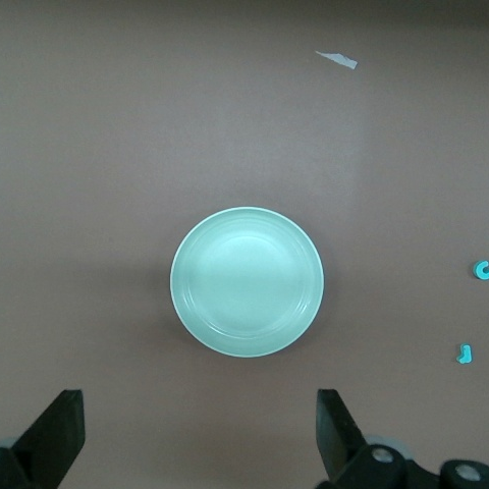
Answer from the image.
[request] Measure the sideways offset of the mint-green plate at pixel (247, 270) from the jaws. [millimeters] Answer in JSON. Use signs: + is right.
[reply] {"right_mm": 37}
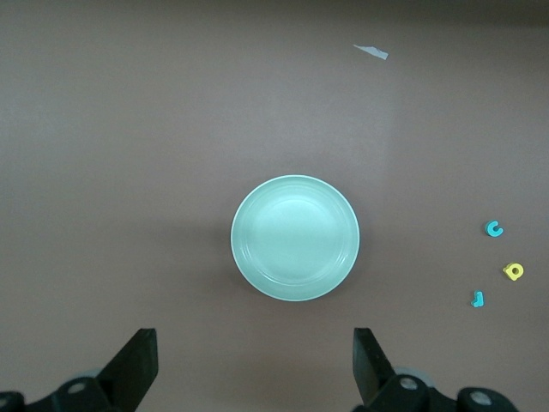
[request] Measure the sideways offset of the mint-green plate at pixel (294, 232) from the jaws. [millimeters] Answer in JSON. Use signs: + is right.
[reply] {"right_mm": 38}
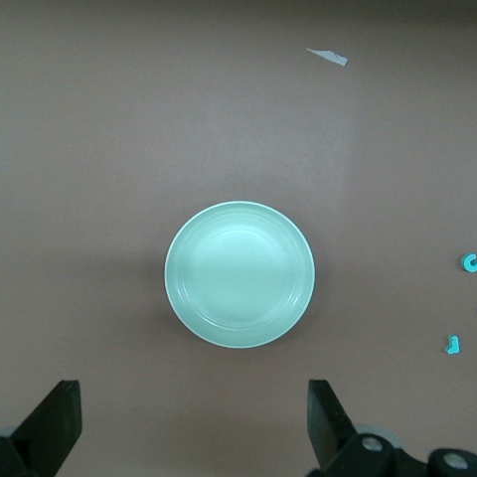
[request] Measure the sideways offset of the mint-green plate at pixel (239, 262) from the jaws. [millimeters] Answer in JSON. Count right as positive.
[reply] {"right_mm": 37}
